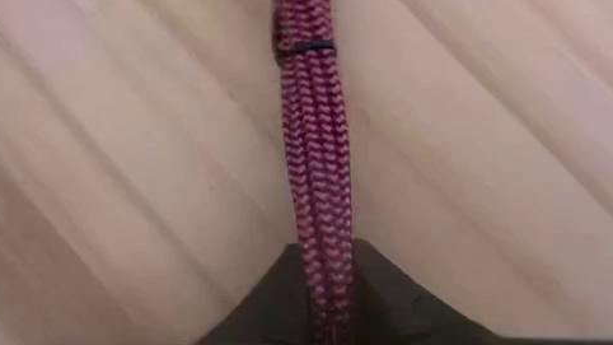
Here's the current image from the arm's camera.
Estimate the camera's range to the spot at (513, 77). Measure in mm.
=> 116 mm
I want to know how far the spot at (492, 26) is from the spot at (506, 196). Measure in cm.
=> 4.7 cm
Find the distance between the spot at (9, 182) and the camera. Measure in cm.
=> 10.8 cm
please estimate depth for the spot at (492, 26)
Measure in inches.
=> 4.6 in
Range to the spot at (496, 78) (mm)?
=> 116 mm
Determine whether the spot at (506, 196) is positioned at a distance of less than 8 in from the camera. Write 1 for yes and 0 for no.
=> 1
